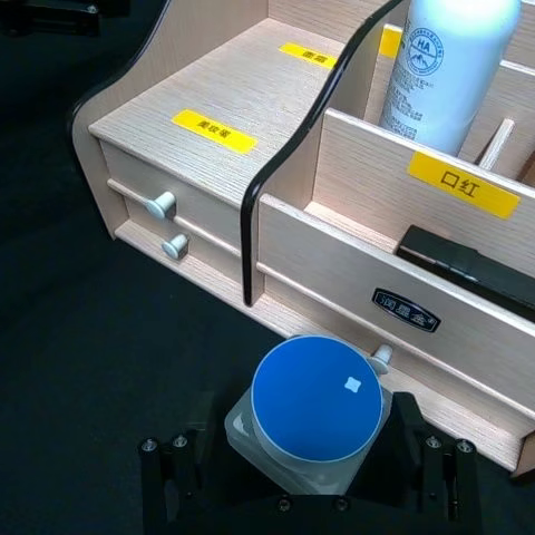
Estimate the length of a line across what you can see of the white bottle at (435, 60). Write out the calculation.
Real size ≈ 4.1 cm
Edge pixels: (399, 49), (491, 79)
Size in the image = √((491 - 399)² + (79 - 49)²) = 97 px
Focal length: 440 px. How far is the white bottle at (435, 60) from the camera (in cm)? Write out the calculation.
Depth = focal length · real size / size in the image = 440 · 4.1 / 97 = 18.6 cm
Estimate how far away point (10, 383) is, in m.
0.23
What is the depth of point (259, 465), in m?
0.20
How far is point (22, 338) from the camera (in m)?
0.24
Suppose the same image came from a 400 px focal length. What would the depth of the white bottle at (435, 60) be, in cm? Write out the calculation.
Depth = focal length · real size / size in the image = 400 · 4.1 / 97 = 16.9 cm
